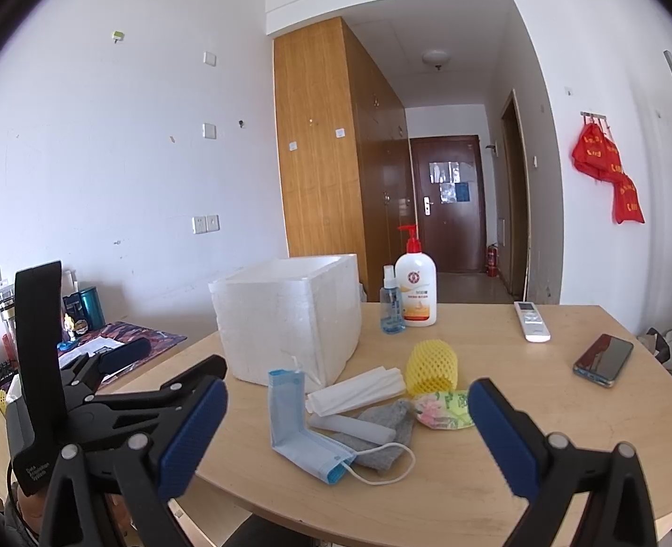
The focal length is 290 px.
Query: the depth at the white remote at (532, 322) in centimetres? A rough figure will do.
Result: ~45 centimeters
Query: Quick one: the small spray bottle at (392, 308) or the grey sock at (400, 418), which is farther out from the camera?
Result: the small spray bottle
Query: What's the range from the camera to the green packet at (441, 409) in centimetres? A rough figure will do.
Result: ~28 centimeters
